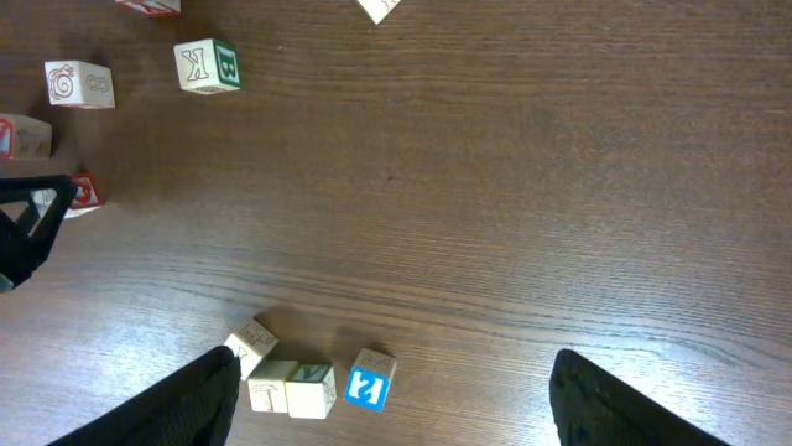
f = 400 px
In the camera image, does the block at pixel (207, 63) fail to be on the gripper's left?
no
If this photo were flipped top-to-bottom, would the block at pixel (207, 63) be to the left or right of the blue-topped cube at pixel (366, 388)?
left
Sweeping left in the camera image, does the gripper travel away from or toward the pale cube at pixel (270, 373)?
toward
